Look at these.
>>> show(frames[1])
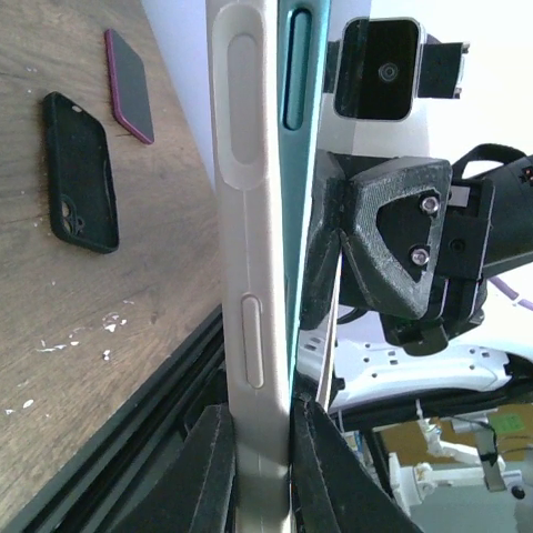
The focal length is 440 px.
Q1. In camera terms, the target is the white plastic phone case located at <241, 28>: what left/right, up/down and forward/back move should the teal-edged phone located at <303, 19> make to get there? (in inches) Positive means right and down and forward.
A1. (-0.4, +0.3, -0.4)

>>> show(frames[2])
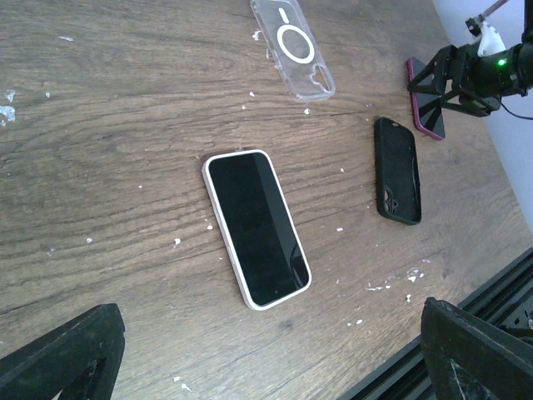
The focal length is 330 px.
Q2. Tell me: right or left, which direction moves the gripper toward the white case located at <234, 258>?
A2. left

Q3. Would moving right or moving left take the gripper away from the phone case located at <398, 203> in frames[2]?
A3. left

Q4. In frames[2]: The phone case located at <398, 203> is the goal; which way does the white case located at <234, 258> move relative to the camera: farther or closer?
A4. farther

